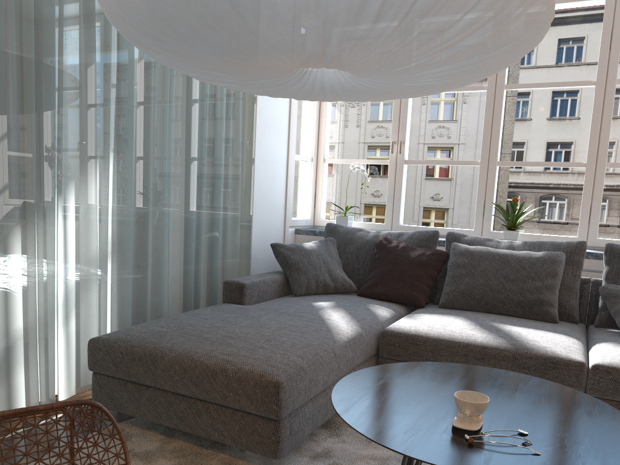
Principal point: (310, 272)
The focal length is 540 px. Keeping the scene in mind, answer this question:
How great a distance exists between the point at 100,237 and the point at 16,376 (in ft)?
2.34

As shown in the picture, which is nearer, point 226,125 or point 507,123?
point 226,125

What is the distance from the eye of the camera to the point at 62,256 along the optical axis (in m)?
2.37

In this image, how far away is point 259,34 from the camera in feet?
4.70

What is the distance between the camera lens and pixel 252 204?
12.1 feet

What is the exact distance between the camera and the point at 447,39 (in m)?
1.45

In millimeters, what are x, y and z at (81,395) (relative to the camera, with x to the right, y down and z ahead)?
(-1084, 580, 2540)

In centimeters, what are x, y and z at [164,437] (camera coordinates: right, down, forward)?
(-62, 70, 227)

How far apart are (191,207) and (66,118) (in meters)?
0.92

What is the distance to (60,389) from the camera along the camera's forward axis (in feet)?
7.98

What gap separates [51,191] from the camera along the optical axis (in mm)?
2281

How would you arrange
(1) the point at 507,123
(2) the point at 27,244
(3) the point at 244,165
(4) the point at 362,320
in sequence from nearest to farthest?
(2) the point at 27,244
(4) the point at 362,320
(3) the point at 244,165
(1) the point at 507,123

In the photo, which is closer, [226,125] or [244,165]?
[226,125]

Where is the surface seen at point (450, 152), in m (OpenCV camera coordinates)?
(15.34, -13.12, 58.59)

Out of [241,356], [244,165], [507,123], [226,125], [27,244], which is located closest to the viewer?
[241,356]

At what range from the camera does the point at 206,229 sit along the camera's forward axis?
10.7 feet

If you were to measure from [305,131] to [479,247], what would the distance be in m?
36.1

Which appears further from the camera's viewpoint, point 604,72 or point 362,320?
point 604,72

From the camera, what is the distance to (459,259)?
3.25 m

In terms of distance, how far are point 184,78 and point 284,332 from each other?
60.8 inches

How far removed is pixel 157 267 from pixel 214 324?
627mm

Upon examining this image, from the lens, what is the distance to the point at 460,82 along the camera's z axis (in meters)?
1.88

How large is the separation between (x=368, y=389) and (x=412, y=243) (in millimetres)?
2030
